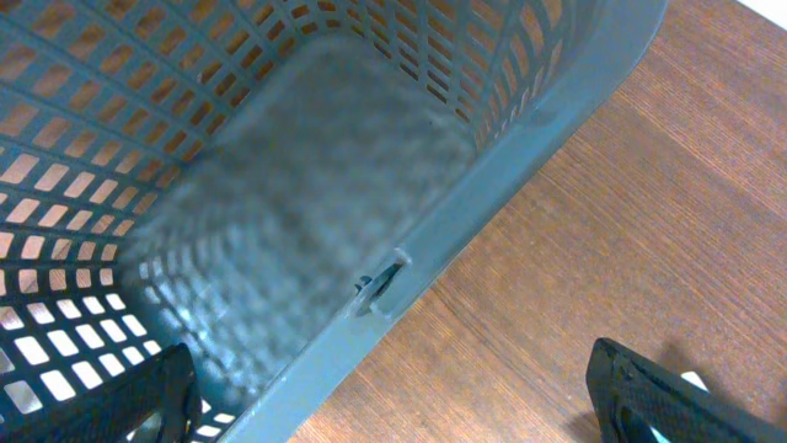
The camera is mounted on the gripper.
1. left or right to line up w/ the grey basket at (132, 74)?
left
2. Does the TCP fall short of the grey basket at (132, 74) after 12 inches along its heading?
no
